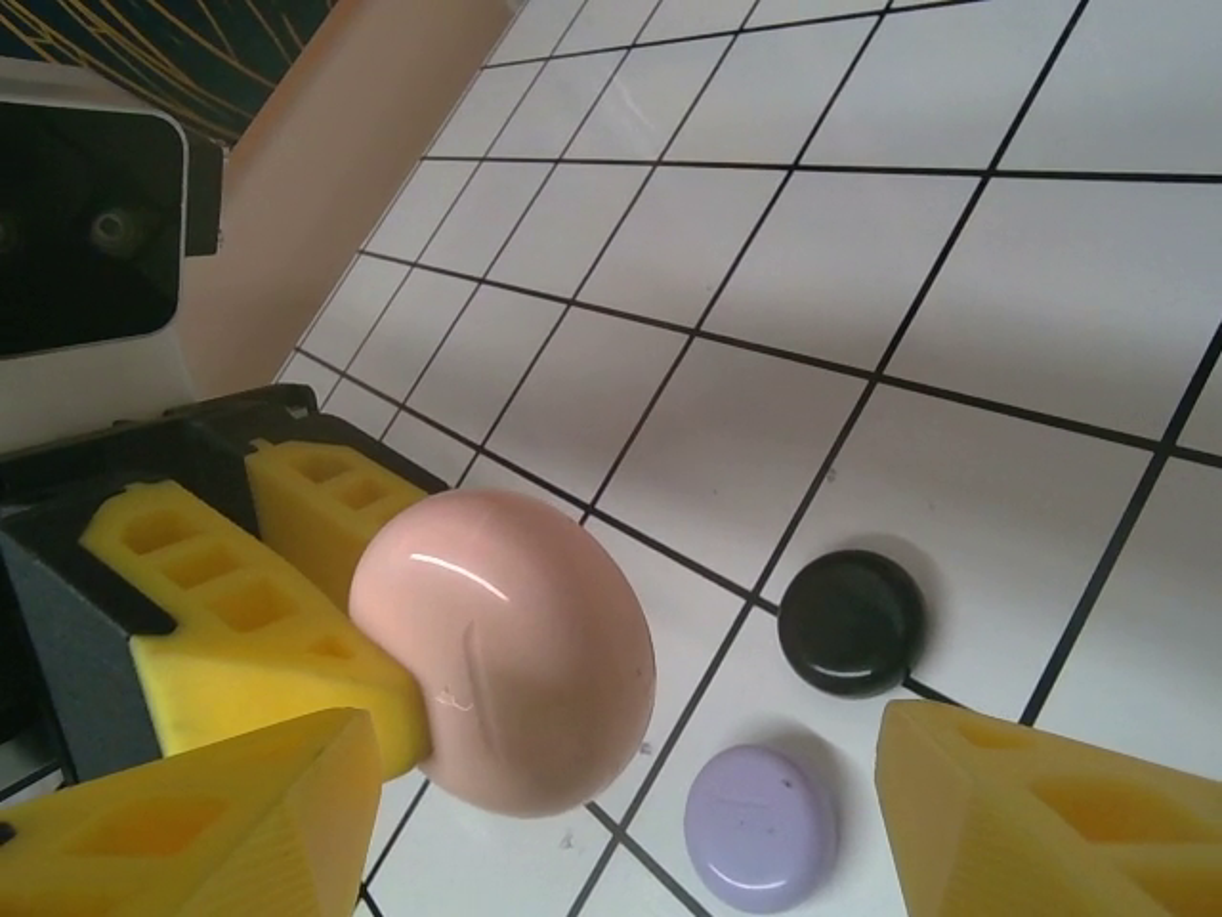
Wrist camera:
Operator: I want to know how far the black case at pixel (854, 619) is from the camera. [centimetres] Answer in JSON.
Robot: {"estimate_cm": 24.2}
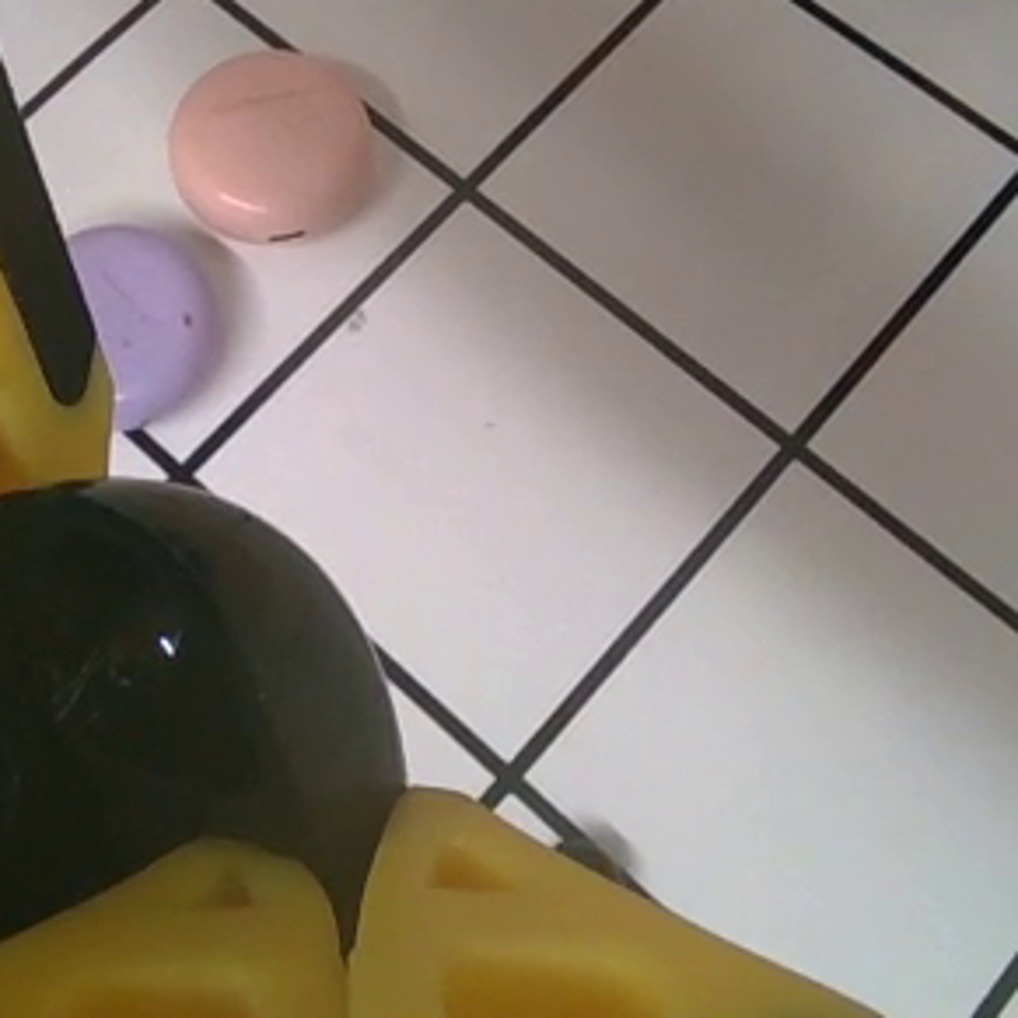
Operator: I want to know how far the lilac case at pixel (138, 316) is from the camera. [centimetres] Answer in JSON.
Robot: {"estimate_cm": 31.4}
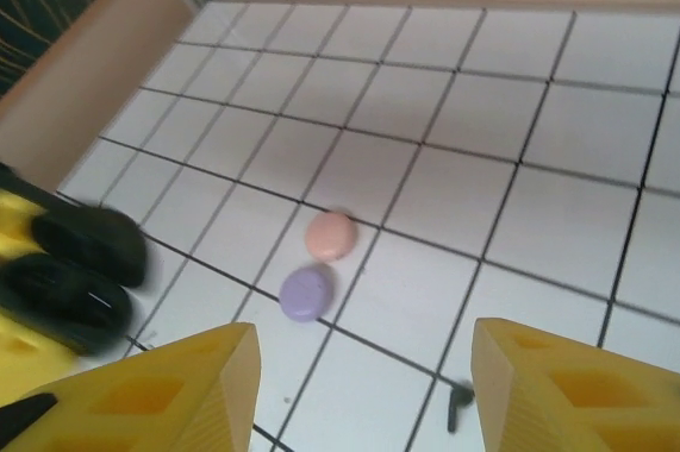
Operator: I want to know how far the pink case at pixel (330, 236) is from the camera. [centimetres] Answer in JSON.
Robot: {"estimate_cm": 44.2}
